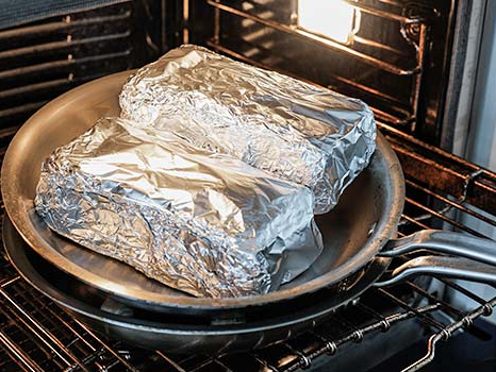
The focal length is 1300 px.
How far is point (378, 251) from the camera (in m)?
0.950
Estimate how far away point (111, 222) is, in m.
0.997
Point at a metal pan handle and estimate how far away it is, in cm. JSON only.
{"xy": [452, 247], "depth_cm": 95.2}
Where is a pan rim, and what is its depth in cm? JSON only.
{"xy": [182, 300], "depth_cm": 91.0}
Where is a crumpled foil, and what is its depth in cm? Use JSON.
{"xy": [178, 212], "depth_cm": 95.7}
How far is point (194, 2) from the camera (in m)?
1.311
